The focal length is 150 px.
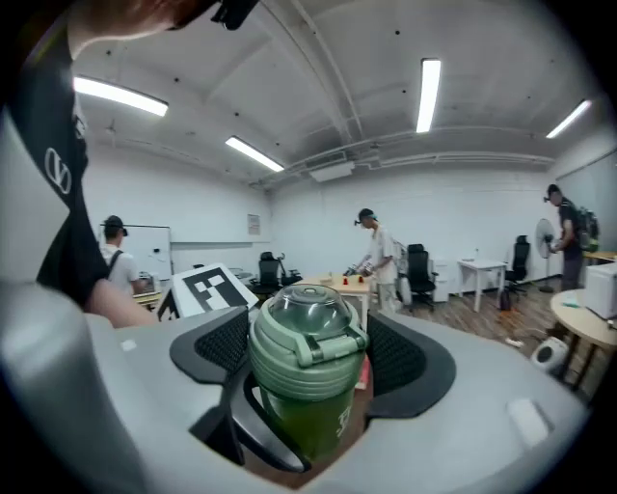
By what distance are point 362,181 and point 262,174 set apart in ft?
8.715

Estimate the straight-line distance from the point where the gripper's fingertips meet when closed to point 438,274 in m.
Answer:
3.102

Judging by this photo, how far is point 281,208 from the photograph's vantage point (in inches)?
174.54

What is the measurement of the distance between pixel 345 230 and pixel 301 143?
2249 millimetres

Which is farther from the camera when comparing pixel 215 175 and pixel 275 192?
pixel 275 192

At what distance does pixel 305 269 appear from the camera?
13.263 ft

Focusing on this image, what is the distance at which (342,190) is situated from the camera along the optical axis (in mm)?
3494

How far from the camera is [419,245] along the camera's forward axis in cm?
253.2

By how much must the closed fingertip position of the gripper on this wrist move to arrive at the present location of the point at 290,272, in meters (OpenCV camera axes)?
(-0.477, 0.857, 4.009)

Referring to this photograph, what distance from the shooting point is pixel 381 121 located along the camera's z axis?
7.411 feet

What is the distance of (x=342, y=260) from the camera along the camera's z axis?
350.5 cm

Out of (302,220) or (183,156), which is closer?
(183,156)

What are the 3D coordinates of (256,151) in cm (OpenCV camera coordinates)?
(-84.8, -149.6, 215.5)

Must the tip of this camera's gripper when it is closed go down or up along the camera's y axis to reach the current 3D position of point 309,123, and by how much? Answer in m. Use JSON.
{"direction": "up", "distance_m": 2.258}

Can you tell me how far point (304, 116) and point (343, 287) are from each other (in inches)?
112.24

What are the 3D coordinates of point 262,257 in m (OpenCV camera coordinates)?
(-1.078, 0.389, 3.410)

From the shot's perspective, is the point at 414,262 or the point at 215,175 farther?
the point at 215,175

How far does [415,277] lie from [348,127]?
10.713ft

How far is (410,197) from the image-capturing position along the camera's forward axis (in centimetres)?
273.4

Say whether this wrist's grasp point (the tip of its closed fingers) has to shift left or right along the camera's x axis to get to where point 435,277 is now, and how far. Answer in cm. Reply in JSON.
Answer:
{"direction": "right", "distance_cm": 235.3}

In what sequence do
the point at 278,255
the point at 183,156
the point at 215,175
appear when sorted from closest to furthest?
1. the point at 183,156
2. the point at 215,175
3. the point at 278,255

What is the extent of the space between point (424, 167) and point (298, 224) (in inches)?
137.86

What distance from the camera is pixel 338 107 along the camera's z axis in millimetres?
1990

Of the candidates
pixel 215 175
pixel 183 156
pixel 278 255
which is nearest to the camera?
pixel 183 156

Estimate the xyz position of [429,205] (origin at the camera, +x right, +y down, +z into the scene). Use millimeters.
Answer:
(2609, -769, 2531)

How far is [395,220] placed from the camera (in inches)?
114.32

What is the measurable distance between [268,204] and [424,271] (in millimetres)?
4629
